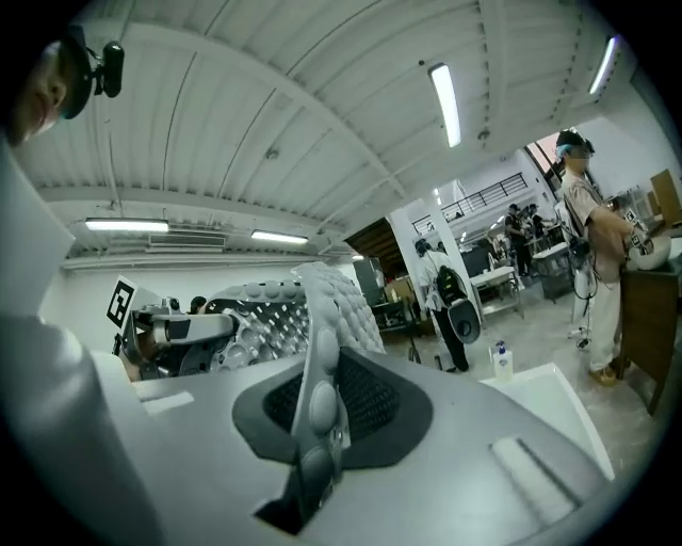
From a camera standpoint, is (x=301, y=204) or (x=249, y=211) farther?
(x=301, y=204)

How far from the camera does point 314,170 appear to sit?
194.1 cm

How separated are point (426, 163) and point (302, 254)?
3.576 m

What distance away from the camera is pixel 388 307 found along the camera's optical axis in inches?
113.04

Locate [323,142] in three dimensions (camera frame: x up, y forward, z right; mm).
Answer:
(1454, 1552, -189)

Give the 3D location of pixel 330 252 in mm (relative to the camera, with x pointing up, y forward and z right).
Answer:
(521, 4720, -271)

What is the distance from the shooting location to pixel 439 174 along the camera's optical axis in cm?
248.1

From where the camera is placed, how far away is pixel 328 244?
4.173m

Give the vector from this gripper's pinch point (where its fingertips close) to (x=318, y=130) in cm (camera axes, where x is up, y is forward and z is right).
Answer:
(152.8, 127.9, -22.5)

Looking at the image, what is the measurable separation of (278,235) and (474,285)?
3.337 metres

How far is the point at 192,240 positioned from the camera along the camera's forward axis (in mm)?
2010

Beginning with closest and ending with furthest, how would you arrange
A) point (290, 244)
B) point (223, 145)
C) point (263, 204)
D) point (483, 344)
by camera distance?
point (223, 145) < point (483, 344) < point (263, 204) < point (290, 244)

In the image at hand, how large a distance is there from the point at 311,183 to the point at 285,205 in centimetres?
58.9

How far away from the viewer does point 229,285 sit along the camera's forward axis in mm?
2892

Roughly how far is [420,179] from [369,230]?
177.2 cm

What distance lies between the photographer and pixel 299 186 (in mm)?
2156

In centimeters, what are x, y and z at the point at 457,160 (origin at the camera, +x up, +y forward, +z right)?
(202.4, 224.2, 217.5)

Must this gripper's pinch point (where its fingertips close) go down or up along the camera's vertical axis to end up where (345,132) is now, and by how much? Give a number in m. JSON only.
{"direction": "up", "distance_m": 1.416}

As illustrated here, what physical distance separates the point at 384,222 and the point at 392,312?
2165 millimetres

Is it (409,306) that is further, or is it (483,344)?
(409,306)

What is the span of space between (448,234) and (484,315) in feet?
4.962

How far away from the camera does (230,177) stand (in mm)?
1560

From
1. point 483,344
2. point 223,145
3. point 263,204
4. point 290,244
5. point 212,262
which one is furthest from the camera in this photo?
point 290,244

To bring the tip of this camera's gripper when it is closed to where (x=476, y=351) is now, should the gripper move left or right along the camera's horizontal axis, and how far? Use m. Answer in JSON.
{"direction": "right", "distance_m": 1.781}

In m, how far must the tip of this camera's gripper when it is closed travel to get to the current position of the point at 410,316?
3.203

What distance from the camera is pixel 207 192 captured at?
1.596 metres

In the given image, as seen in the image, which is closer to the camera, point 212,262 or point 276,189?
point 276,189
